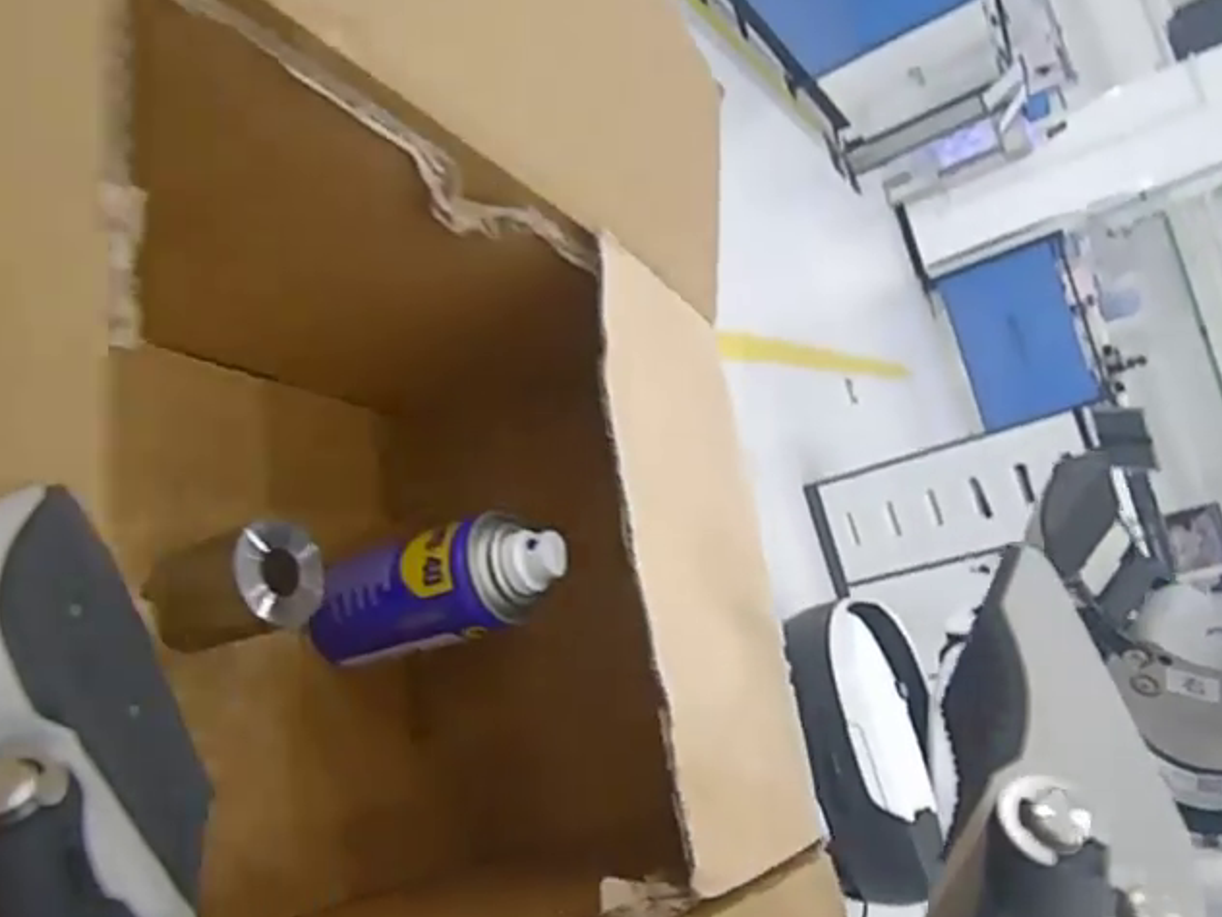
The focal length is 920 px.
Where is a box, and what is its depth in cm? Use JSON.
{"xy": [383, 180], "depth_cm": 28.1}
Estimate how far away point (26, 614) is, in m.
0.094
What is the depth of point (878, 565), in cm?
309.2
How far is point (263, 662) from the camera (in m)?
0.360
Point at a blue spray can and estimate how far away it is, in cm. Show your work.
Location: (443, 585)
Opposite edges: (422, 533), (452, 644)
Size in pixels = √((452 - 422)² + (644 - 533)²) = 115 px
Physical size ≈ 4.3 cm
Depth = focal length × physical size / size in pixels = 920 × 4.3 / 115 = 34.4 cm
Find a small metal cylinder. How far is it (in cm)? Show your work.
Location: (256, 577)
Opposite edges: (223, 532), (245, 638)
Size in pixels = √((245 - 223)² + (638 - 532)²) = 108 px
Physical size ≈ 3.6 cm
Depth = focal length × physical size / size in pixels = 920 × 3.6 / 108 = 30.7 cm
